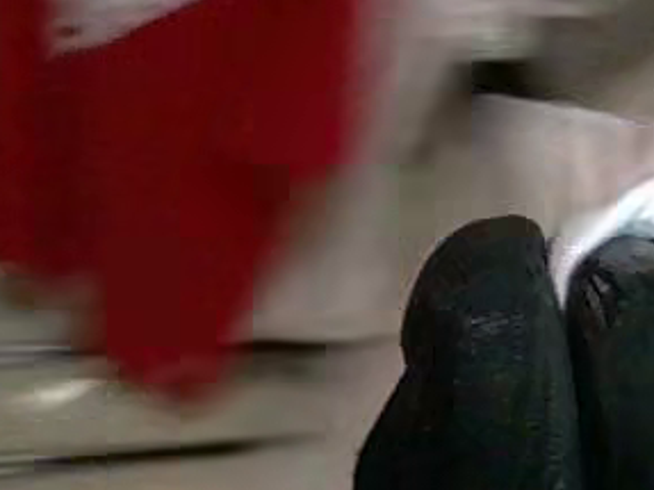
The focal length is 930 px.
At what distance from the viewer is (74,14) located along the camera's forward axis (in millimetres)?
723

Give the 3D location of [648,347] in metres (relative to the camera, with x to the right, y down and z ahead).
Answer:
(0.025, 0.008, 0.069)

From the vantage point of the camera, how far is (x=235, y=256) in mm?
797

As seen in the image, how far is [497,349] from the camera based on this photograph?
6.9 centimetres

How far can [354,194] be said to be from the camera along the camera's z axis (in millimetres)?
750

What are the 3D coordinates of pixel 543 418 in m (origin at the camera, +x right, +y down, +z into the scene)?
(0.015, 0.012, 0.063)

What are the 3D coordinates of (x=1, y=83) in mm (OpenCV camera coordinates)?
(-263, -134, 807)

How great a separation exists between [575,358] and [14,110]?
2.625ft

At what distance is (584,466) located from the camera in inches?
2.58

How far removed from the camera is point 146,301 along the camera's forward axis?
856mm

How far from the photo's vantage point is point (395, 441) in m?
0.069

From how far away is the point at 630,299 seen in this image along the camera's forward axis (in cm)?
7.5

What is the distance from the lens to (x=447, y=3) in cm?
61.8
